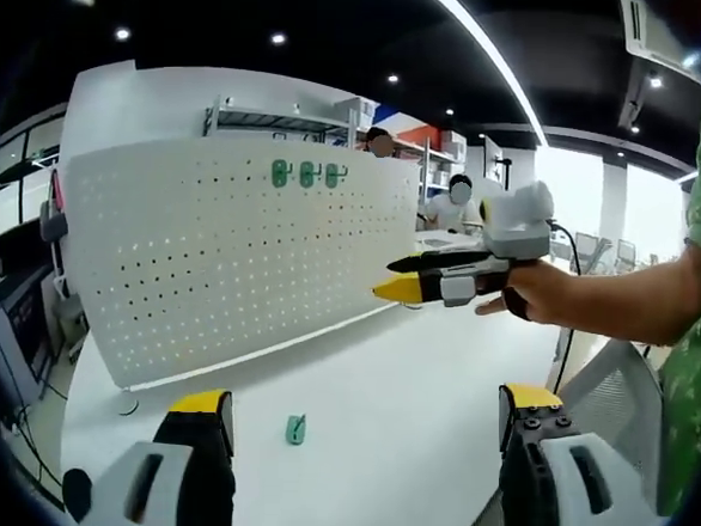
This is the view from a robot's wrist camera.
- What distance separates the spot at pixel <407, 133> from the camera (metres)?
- Roughly 4.015 m from the viewpoint.
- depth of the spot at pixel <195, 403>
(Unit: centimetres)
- That's 7.9 cm.
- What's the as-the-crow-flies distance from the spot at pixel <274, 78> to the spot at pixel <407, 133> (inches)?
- Around 100.2 in, point to point.
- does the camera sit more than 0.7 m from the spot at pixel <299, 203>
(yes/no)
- No
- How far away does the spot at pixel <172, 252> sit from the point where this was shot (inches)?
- It's about 11.5 in away.
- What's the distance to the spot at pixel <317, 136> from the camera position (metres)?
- Its depth is about 2.946 m.
